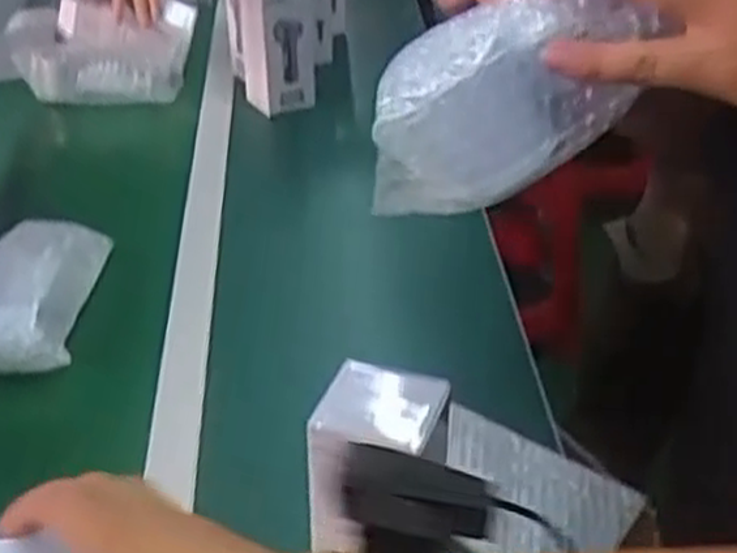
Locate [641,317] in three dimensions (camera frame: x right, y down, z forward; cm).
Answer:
(31.6, 4.8, 117.2)

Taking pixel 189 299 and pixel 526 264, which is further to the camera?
pixel 526 264

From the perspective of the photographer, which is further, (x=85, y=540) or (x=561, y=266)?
(x=561, y=266)

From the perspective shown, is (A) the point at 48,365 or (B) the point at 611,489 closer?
(B) the point at 611,489

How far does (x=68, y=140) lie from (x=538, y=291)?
1.023 m

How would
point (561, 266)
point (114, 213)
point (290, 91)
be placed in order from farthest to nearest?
point (561, 266)
point (114, 213)
point (290, 91)

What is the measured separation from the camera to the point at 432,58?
1.350 ft

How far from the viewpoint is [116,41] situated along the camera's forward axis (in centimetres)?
135.2

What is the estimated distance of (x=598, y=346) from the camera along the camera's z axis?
3.950 feet

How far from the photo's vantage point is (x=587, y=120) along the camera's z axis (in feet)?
1.376

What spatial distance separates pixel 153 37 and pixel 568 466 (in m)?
0.823

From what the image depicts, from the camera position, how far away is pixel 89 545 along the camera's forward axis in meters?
0.435

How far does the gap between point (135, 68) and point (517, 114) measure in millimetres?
1036

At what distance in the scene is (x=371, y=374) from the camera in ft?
2.174

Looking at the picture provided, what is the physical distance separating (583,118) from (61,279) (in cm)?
64.7

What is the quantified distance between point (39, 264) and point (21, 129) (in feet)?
1.562

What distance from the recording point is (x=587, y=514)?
2.530ft

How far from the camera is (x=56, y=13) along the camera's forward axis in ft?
4.409

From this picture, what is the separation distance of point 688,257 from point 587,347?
170mm

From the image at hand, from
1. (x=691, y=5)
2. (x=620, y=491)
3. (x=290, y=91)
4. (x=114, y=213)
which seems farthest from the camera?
(x=114, y=213)

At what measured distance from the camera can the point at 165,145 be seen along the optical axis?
1449 millimetres

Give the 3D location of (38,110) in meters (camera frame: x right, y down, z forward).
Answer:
(-0.430, -0.217, 1.338)

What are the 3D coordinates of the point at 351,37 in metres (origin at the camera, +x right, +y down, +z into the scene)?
(-0.025, -0.353, 1.504)
